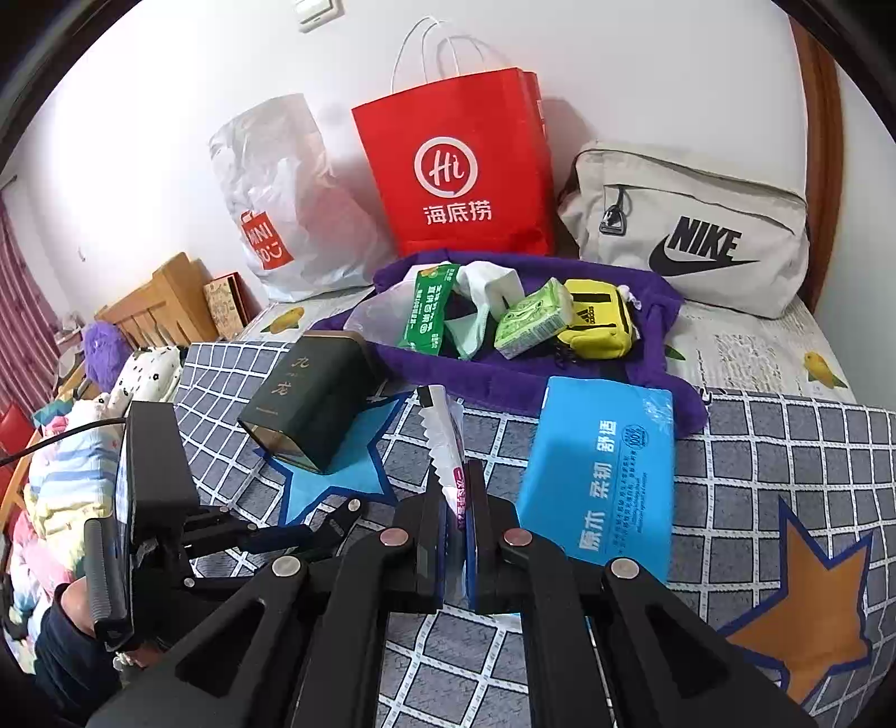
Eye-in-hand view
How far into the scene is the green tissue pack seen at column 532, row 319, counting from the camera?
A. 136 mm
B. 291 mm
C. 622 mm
B. 291 mm
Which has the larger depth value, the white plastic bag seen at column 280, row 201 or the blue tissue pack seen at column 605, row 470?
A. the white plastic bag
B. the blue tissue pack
A. the white plastic bag
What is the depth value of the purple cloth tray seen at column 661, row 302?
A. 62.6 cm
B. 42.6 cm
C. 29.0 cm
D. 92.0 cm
C. 29.0 cm
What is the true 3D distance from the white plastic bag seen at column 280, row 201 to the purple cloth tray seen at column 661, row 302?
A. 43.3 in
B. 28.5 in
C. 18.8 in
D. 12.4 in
C. 18.8 in
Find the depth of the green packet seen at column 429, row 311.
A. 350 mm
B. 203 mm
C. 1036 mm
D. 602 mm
A. 350 mm
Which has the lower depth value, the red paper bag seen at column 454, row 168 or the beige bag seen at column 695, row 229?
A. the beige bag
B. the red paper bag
A. the beige bag
